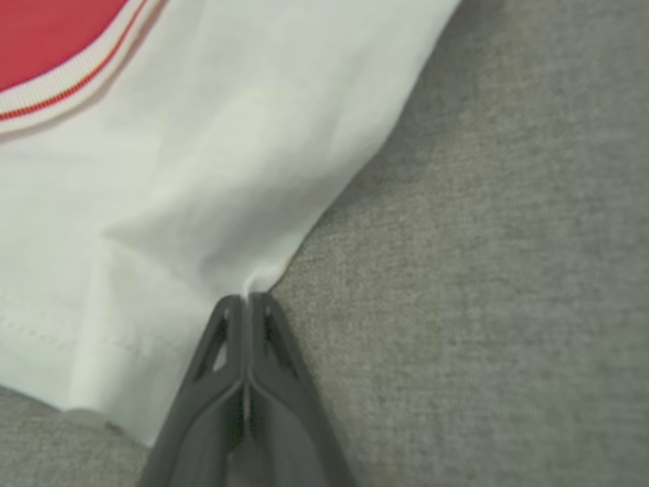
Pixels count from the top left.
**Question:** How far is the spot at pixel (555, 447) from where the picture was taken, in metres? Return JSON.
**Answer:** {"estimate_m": 0.073}

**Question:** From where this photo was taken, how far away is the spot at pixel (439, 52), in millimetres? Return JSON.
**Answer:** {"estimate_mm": 108}

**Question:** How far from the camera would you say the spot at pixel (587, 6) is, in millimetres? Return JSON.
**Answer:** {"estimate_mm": 105}

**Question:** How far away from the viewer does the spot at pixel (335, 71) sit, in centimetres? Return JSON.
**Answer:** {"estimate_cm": 8.5}

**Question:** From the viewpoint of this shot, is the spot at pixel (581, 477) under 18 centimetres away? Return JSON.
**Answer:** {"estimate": true}

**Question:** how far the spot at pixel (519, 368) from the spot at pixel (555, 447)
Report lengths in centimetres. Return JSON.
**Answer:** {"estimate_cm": 1.2}

